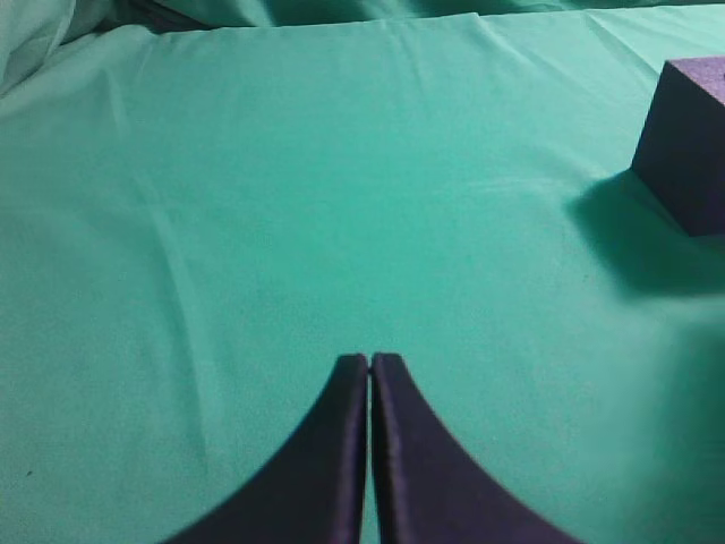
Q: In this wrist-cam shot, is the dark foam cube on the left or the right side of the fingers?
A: Right.
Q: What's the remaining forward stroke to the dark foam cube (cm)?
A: Approximately 24.1 centimeters.
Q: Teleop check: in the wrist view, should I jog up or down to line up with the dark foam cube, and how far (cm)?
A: 0.2 centimeters up.
